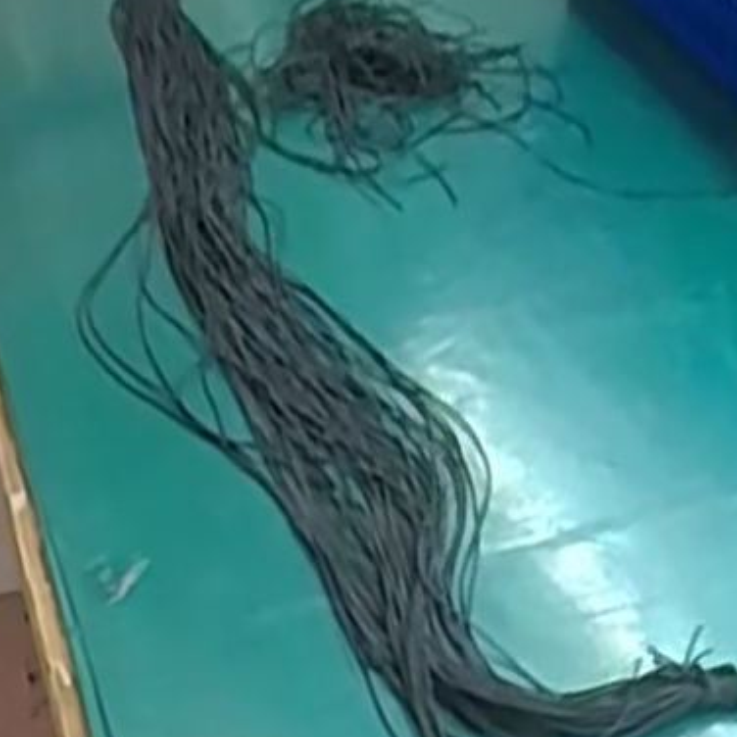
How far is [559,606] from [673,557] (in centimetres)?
5.3

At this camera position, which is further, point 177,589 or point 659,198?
point 659,198

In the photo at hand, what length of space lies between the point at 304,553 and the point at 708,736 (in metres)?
0.176

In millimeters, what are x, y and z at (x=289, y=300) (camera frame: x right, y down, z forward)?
(-39, -33, 735)

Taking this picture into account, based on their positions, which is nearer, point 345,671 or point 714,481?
point 345,671

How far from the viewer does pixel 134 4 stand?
1.017 meters

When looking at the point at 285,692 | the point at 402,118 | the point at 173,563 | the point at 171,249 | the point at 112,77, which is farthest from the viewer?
the point at 112,77

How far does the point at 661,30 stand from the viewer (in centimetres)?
93.1

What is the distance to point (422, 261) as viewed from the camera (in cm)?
77.6

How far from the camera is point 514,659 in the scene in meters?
0.558

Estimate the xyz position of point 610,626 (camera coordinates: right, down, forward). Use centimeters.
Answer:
(9.3, 9.9, 56.9)

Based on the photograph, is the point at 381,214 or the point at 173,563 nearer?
the point at 173,563

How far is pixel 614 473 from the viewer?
63.5 cm

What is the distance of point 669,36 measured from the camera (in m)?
0.919

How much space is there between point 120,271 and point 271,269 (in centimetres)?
7.6

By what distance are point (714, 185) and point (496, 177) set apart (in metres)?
0.118

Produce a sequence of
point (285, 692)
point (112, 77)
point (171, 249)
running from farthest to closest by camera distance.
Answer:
point (112, 77)
point (171, 249)
point (285, 692)

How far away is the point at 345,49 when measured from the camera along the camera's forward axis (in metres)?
0.913

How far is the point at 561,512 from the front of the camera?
0.614m

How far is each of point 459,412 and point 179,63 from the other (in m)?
0.381

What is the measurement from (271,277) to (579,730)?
1.005 ft

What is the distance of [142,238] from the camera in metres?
0.785

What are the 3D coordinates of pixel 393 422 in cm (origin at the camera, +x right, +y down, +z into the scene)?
(1.1, 2.4, 66.0)
